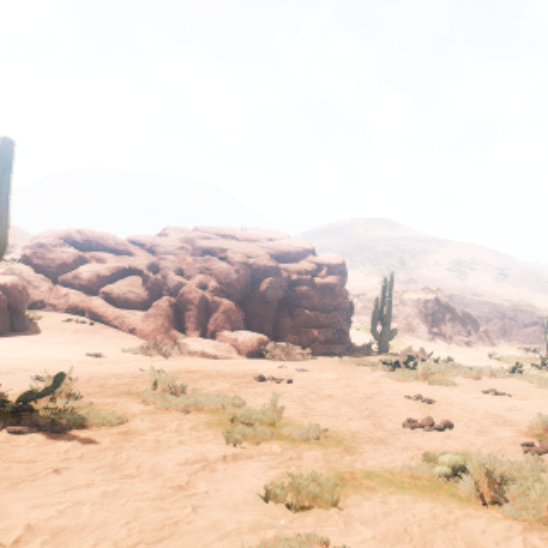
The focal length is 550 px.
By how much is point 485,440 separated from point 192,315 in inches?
473

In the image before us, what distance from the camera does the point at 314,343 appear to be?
61.7 feet

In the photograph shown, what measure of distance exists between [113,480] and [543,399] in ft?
31.8

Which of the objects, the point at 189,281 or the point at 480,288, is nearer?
the point at 189,281

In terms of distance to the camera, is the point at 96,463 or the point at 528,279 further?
the point at 528,279

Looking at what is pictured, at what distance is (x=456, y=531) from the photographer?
3.77 meters

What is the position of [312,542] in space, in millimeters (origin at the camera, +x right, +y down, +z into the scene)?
(264, 1685, 3441)

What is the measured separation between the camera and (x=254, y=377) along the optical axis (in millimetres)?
11075

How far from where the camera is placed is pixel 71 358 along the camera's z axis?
40.0 ft

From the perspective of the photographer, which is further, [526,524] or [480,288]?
[480,288]

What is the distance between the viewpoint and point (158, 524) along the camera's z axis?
12.2 ft

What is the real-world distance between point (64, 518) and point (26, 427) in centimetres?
249

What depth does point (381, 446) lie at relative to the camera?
6.28 meters

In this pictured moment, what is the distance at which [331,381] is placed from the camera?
1168cm

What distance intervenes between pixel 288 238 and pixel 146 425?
19.0m

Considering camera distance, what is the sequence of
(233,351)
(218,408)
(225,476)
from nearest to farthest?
(225,476)
(218,408)
(233,351)

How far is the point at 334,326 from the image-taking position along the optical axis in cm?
2021

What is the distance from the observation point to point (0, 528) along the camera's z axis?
3564mm

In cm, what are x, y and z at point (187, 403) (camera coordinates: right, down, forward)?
(-112, 180, 787)

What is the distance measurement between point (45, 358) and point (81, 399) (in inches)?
177

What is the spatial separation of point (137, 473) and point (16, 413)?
253 cm

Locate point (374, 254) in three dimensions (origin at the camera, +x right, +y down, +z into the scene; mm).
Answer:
(14296, -2566, 74840)

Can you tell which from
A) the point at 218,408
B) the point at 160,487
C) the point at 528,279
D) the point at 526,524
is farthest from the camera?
the point at 528,279
